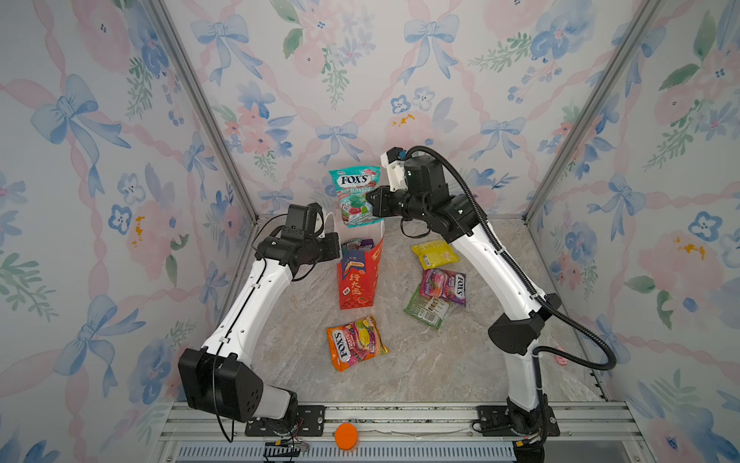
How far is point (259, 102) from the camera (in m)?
0.902
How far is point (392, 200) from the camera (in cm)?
61.3
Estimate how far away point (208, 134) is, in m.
0.937
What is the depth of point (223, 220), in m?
1.043
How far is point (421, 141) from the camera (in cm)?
101.6
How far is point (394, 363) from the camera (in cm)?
85.2
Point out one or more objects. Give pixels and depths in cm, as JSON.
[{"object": "aluminium front rail frame", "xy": [441, 435], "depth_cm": 73.7}, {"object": "orange round cap", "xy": [347, 433], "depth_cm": 65.3}]
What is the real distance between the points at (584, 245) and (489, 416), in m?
0.622
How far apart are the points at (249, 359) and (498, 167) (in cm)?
104.0
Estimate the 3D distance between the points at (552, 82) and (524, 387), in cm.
85.1
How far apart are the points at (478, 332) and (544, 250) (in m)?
0.518
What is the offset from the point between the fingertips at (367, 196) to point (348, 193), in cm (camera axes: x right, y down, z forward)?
-4.9, -1.1, 3.1
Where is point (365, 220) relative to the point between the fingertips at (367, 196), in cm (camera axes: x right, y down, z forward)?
-0.4, 5.5, 4.4
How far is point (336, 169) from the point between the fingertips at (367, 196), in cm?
11.1
